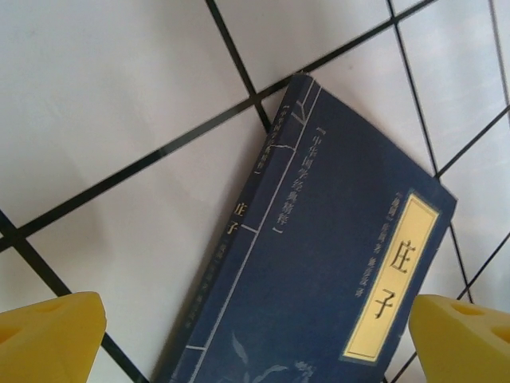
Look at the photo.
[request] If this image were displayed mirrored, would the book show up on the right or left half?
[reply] left
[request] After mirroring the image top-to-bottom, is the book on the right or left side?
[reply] right
